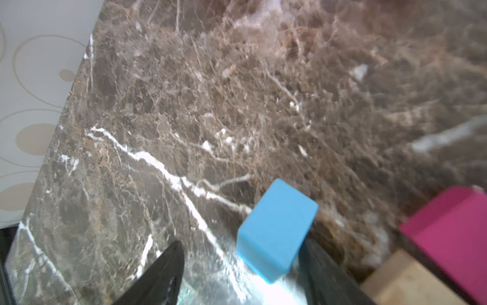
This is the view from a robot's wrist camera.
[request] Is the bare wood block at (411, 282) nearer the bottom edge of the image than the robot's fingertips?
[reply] Yes.
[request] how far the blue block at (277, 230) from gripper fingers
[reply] 2.2 cm.
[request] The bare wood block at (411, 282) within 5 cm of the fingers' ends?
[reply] No.
